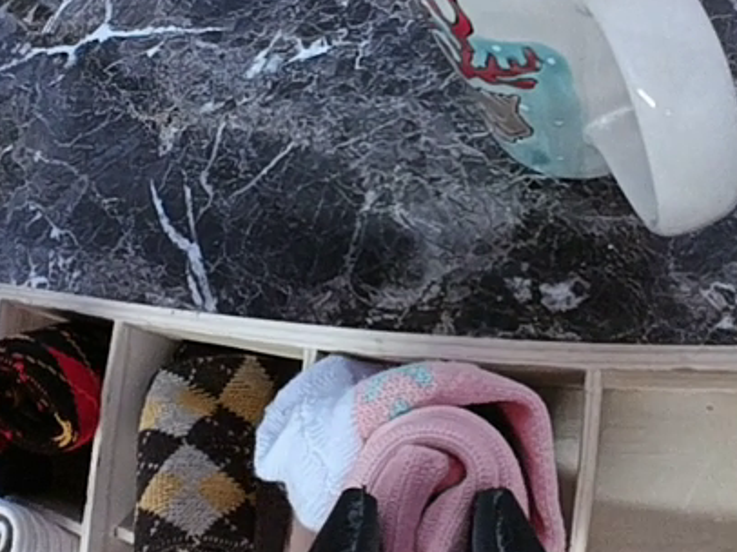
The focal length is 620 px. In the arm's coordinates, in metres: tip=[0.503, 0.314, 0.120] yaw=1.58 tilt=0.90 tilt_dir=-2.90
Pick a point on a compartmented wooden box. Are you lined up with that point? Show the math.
Compartmented wooden box: pixel (725, 471)
Going straight down, the gripper lands at: (520, 485)
Offset right in the image ≈ 0.066 m
Offset up in the image ≈ -0.001 m
Image right, in the arm's axes = (cos(yaw), sin(yaw)) = (cos(1.58), sin(1.58)) = (-0.009, 1.000)
Image up, in the arm's axes = (-sin(yaw), cos(yaw)) = (-1.000, -0.009)
Move = offset right × image right + offset up × image up = 0.066 × (-0.009, 1.000) + (-0.001) × (-1.000, -0.009) = (0.000, 0.066) m
Goal = tip + move = (0.503, 0.314) + (0.000, 0.066) = (0.503, 0.380) m
Distance to move = √(0.000² + 0.066²) = 0.066 m
Lined up (within 0.02 m)? 0.066 ≥ 0.02, so no
